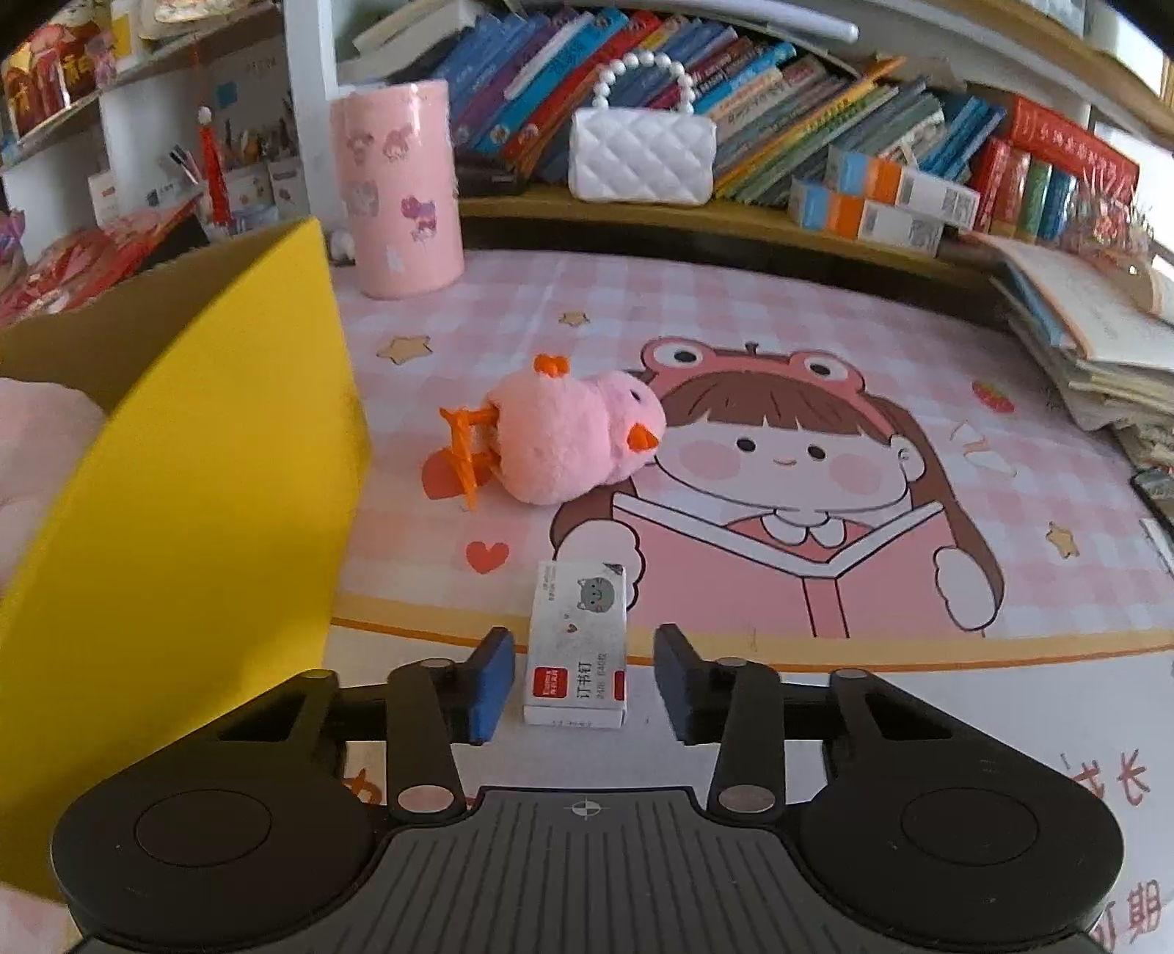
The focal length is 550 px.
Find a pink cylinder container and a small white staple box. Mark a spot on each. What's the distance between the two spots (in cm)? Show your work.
Pink cylinder container: at (398, 190), depth: about 31.2 cm
Small white staple box: at (576, 644), depth: about 16.2 cm
Offset across the image: about 28.7 cm
Depth offset = 31.2 - 16.2 = 15.0 cm
Distance = sqrt(offset across the image^2 + depth offset^2) = sqrt(28.7^2 + 15.0^2) = 32.4 cm
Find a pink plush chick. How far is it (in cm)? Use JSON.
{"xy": [569, 442], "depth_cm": 20.1}
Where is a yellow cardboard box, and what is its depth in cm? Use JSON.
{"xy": [191, 515], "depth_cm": 10.2}
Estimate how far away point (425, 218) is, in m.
0.336
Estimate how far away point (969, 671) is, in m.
0.169
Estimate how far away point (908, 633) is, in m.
0.183
